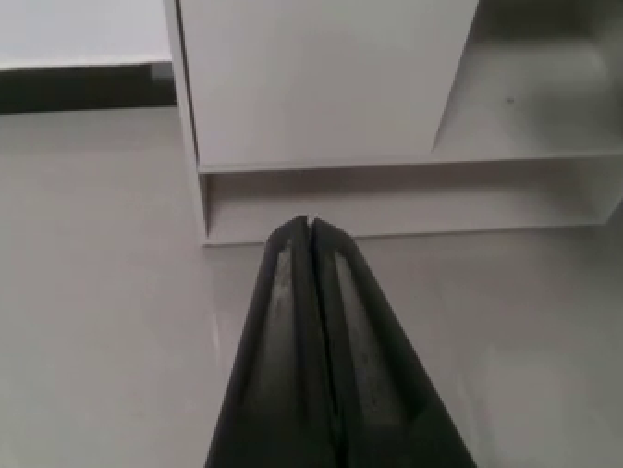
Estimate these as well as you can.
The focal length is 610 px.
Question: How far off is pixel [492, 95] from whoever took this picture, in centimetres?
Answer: 64.1cm

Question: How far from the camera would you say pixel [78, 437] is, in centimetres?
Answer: 52.5cm

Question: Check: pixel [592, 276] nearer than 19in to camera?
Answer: no

